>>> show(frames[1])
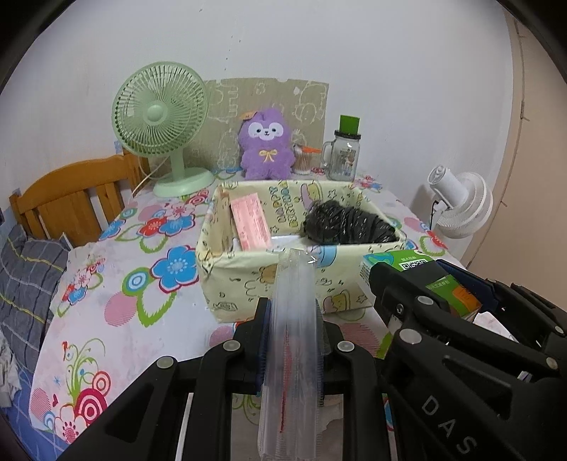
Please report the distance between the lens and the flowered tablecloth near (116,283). ~251mm
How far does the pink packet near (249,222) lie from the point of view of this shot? ~280mm
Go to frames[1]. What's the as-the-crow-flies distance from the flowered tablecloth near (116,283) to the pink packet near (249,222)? ~225mm
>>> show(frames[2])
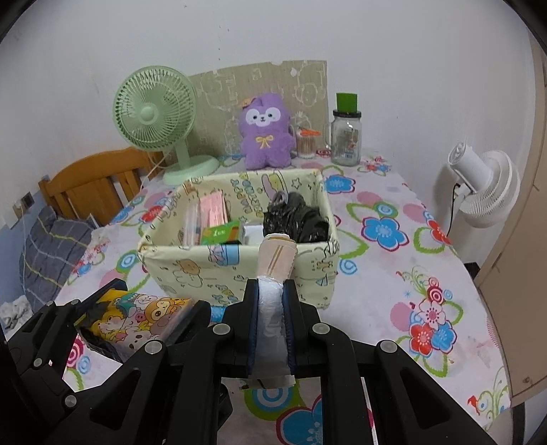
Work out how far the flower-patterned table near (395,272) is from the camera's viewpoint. ~256mm
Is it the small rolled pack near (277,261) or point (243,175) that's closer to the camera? the small rolled pack near (277,261)
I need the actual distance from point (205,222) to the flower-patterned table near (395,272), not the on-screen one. ~271mm
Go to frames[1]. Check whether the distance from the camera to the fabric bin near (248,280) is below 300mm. yes
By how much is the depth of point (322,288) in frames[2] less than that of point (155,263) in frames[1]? 86mm
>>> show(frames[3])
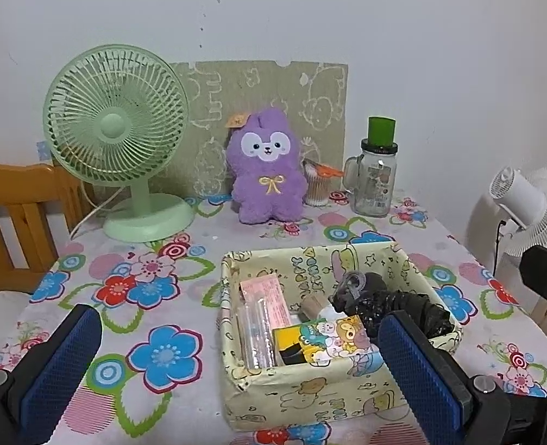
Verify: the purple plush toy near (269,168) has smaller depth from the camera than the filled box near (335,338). no
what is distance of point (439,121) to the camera ~729mm
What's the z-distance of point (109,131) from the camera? ~404mm
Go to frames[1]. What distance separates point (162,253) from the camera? ~311mm
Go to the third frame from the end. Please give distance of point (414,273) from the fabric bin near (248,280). ~127mm
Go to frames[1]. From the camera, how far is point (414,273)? ~111mm
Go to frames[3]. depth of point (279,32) ~591mm
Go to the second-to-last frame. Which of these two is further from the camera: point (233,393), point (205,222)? point (205,222)
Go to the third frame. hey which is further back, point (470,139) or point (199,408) point (470,139)
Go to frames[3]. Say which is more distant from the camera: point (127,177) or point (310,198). point (310,198)
